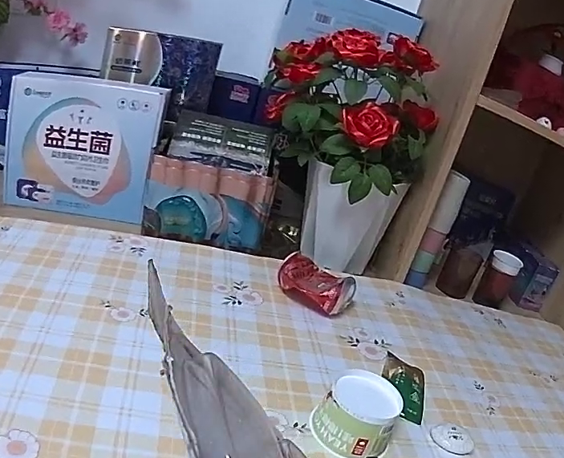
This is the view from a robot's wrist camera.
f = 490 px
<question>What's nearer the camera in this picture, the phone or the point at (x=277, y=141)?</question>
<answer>Not in view.</answer>
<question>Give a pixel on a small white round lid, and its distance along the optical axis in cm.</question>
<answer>(x=451, y=440), 47cm</answer>
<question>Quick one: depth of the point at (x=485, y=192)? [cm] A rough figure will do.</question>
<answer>About 110cm.</answer>
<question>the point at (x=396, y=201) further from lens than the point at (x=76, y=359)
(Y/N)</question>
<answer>Y.</answer>
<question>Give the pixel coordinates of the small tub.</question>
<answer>(x=356, y=416)</answer>
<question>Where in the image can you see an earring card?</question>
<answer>Can't see any earring card.</answer>
